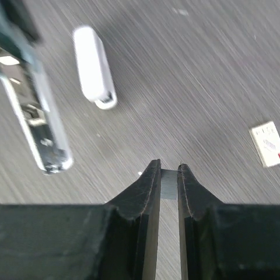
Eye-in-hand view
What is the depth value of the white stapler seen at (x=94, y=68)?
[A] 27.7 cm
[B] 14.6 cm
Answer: [A] 27.7 cm
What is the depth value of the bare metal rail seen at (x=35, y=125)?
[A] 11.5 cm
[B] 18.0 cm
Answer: [B] 18.0 cm
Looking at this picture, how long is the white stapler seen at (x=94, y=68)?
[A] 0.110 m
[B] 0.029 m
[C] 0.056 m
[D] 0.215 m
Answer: [A] 0.110 m
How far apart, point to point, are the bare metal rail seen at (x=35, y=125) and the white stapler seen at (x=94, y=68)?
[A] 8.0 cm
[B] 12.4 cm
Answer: [B] 12.4 cm
